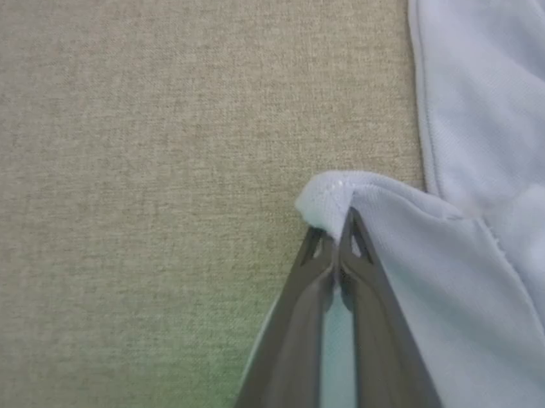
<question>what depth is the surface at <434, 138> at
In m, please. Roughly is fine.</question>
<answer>0.11</answer>
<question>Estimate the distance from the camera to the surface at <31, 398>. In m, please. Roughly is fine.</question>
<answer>0.12</answer>
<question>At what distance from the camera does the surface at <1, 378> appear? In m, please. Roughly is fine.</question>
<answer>0.12</answer>
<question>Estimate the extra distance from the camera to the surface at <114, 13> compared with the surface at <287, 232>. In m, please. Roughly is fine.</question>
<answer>0.04</answer>
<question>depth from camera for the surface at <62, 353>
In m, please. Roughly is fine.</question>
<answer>0.12</answer>
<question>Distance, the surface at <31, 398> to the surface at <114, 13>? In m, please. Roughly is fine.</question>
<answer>0.16</answer>
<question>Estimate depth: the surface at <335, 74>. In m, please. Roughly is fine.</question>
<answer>0.12</answer>
